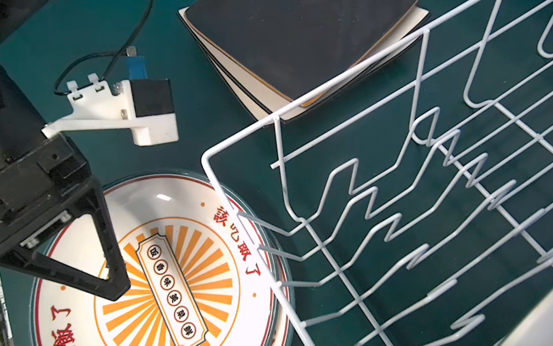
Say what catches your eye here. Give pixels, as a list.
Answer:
- cream square plates (276,103)

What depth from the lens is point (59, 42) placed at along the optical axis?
48.9cm

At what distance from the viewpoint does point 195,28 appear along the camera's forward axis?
16.37 inches

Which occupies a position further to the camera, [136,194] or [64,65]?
[64,65]

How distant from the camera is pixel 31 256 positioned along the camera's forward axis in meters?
0.204

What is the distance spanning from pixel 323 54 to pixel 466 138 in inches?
6.48

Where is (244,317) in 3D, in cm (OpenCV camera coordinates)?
(-2.7, 11.3, 28.1)

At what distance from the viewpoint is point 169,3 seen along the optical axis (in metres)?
0.504

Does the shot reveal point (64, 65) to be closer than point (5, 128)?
No

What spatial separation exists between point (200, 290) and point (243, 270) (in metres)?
0.041

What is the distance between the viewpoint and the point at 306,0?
420 mm

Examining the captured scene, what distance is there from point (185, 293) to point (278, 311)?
0.083 meters

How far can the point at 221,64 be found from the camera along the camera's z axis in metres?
0.407

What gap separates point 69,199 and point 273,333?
0.176m

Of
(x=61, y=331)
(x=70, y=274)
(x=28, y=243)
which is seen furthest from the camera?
(x=61, y=331)

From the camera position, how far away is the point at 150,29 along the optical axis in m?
0.482

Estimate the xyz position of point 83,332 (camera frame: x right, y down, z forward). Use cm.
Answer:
(-16.3, 12.6, 28.0)

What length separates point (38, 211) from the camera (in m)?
0.199
